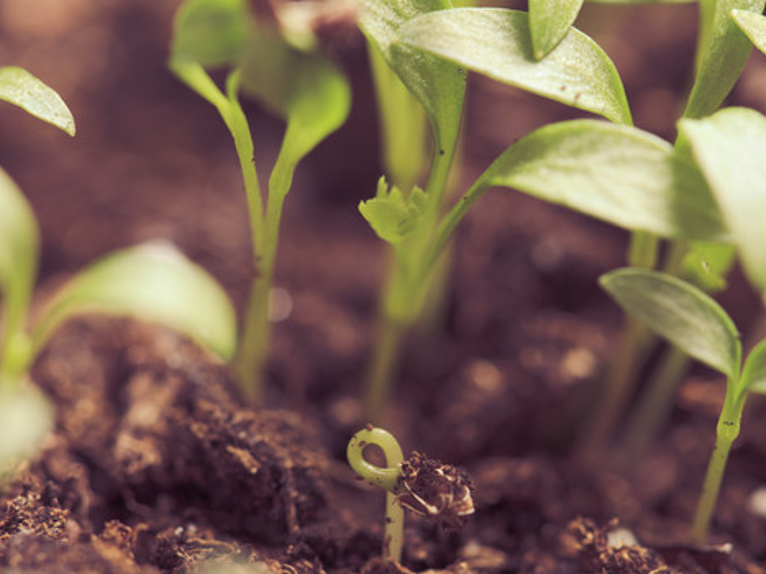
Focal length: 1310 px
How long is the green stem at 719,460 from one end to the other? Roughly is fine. approx. 13 mm
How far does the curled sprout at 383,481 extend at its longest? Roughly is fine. approx. 10 mm
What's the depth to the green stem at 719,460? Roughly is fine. approx. 102 mm
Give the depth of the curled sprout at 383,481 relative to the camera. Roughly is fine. approx. 97 mm
